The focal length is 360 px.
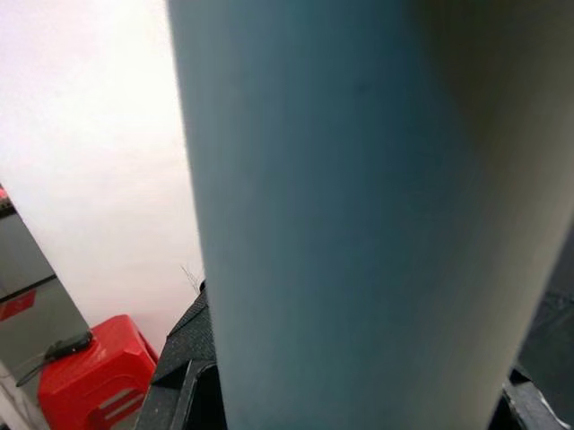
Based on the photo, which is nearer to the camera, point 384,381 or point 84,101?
point 384,381

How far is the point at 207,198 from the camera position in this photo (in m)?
0.06

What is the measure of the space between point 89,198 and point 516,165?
3.085ft

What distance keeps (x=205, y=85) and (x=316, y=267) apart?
2.9 cm

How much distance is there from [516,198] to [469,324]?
20mm

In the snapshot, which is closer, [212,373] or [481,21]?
[481,21]

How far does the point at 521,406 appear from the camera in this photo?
0.06 meters

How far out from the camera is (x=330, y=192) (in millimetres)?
46

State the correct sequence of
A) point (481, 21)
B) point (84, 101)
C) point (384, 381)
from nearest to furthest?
point (481, 21) < point (384, 381) < point (84, 101)

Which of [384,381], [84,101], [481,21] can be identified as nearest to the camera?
[481,21]

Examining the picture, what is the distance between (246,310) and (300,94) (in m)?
0.03

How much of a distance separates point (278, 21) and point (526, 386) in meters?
0.07

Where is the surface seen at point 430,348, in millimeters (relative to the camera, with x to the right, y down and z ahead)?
(22, 21, 55)

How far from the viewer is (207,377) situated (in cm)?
6.5

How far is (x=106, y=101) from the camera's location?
0.82 metres

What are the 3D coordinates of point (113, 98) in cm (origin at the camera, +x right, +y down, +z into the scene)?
(-39.4, -26.2, 82.2)

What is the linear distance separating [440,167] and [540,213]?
1.7 cm

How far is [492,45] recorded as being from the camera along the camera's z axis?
0.126 feet

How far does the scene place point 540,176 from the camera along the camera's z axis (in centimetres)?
4.5

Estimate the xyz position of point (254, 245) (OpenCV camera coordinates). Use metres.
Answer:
(-0.005, 0.005, 0.052)

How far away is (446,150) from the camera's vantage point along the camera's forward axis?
0.135ft

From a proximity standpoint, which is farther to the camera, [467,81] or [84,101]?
[84,101]

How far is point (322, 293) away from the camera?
0.170 feet
